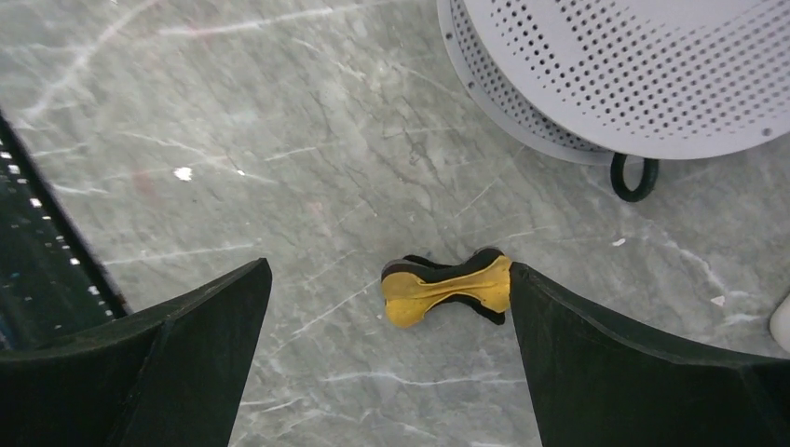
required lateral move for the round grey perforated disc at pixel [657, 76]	right
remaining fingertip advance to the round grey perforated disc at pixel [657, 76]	2.9 in
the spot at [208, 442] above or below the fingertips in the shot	below
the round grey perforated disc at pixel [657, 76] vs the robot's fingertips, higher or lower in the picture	higher
